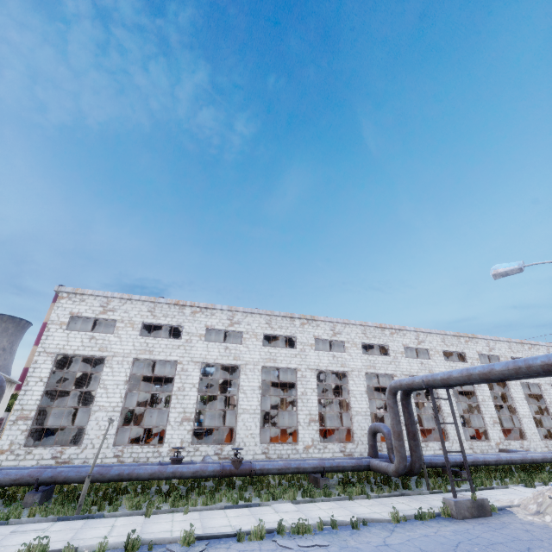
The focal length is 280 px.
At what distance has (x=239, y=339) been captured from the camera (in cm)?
2711

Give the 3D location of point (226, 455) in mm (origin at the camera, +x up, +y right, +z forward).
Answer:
(-11667, -3218, 17906)

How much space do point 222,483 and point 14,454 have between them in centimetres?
1149

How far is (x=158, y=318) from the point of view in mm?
20344

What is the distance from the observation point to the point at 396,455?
46.6ft

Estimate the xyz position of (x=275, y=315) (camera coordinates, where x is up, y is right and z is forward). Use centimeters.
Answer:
(-327, -4, 2297)

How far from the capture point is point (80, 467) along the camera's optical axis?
13.1m

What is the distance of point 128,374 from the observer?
59.9 ft

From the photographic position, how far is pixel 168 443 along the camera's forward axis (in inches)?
680

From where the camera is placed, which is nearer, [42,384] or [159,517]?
[159,517]

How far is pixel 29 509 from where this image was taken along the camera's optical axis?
10.3 m

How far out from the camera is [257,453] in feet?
60.6

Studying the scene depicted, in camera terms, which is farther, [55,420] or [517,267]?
[55,420]

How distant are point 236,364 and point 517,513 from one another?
52.9 feet

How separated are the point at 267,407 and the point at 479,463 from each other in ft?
52.5

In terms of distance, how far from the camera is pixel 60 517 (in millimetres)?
9984

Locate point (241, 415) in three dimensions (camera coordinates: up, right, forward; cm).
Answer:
(-968, -243, 1919)

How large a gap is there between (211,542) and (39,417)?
55.4 feet

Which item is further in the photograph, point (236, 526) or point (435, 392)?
point (435, 392)

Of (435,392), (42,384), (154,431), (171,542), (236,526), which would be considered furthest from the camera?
(154,431)

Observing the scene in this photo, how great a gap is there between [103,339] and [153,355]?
3453 mm

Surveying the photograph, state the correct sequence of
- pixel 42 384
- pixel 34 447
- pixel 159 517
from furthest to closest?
pixel 42 384
pixel 34 447
pixel 159 517

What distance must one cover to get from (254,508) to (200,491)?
130 inches
